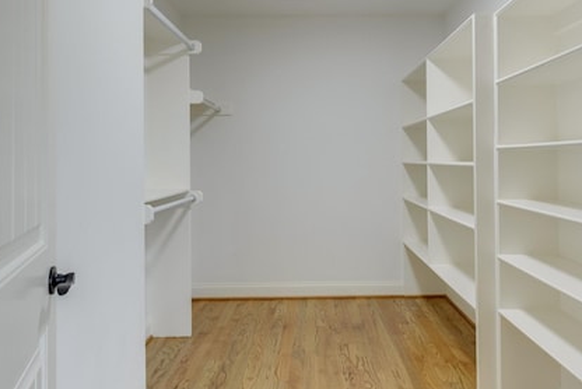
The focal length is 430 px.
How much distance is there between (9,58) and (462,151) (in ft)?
8.22

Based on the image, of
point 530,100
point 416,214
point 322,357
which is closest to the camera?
point 530,100

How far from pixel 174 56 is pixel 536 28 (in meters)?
2.12

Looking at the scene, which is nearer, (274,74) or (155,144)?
(155,144)

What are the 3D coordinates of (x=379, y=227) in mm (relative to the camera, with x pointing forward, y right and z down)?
(3694, 782, 279)

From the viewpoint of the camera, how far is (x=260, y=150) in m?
3.74

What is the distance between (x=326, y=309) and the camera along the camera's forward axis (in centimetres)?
346

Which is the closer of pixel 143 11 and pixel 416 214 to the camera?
pixel 143 11

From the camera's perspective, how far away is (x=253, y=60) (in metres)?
3.66

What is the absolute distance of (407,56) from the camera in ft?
11.7

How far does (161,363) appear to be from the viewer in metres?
2.72

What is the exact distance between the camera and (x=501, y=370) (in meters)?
1.96

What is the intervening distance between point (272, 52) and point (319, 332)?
228 cm

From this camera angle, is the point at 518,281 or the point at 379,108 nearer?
the point at 518,281

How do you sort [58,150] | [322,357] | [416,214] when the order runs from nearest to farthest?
[58,150] < [322,357] < [416,214]

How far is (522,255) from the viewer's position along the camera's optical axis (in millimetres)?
1853

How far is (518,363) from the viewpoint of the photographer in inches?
76.9

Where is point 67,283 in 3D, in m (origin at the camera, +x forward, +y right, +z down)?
(1.06, -0.50, 0.20)

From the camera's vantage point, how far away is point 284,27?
3.62 meters

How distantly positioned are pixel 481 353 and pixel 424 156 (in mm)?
1900

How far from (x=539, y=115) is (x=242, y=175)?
2.48m

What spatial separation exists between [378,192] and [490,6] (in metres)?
1.71

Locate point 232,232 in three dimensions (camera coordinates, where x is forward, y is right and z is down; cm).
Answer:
(379, -48, 32)
